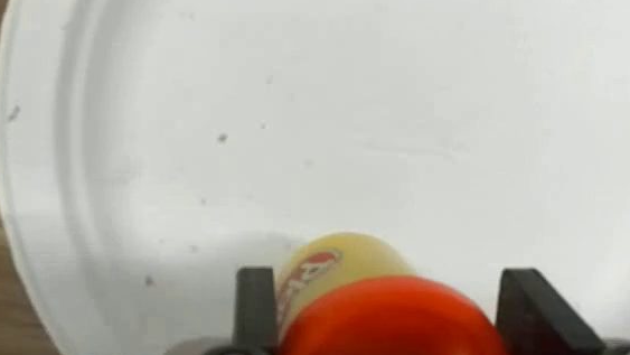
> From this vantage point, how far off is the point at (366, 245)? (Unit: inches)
approx. 8.0 in
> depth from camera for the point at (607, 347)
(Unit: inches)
approx. 5.3 in
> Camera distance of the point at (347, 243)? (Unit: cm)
approx. 20.5 cm
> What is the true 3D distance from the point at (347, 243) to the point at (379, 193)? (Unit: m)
approx. 0.037 m
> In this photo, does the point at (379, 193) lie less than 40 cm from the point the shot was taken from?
yes
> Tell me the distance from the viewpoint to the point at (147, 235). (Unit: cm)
approx. 22.9 cm
